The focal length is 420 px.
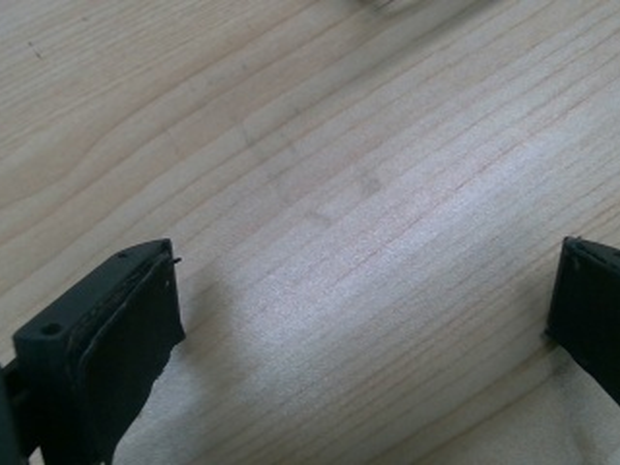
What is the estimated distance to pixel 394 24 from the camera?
130mm

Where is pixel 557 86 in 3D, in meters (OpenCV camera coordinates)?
(0.071, -0.042, 0.119)

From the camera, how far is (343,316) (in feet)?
0.346

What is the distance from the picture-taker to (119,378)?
0.225 ft

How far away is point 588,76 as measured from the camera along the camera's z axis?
0.391ft

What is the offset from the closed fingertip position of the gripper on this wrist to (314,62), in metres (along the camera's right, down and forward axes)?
(-0.010, -0.059, 0.014)

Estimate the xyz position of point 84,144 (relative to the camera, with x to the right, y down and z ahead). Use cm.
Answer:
(-6.7, -2.6, 12.6)

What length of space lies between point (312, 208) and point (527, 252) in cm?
5.7

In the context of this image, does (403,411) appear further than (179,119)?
No

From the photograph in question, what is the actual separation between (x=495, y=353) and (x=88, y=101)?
0.136m

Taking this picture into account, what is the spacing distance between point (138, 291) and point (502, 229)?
0.088m

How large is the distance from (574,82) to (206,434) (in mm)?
138

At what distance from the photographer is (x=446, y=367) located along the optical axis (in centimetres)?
10.0

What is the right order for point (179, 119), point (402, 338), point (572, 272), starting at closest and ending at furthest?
1. point (572, 272)
2. point (402, 338)
3. point (179, 119)

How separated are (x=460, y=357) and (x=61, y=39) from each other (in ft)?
0.508

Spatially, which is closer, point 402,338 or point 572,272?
point 572,272

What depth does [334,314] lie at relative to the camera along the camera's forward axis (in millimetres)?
106

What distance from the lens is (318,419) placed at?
99 mm

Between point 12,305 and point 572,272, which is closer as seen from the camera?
point 572,272

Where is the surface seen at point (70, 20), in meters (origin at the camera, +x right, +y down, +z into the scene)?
(-0.080, -0.071, 0.140)

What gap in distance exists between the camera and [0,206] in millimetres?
122

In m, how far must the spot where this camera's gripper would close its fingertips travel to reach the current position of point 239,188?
0.037

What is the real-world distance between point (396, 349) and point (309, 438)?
0.029 meters

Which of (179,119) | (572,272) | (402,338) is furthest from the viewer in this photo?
(179,119)

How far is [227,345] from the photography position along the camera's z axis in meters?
0.106

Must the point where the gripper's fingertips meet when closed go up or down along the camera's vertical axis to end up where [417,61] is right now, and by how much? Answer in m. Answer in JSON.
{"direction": "up", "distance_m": 0.059}

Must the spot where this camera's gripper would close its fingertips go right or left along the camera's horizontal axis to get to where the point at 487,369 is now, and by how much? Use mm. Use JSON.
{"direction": "right", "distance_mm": 31}
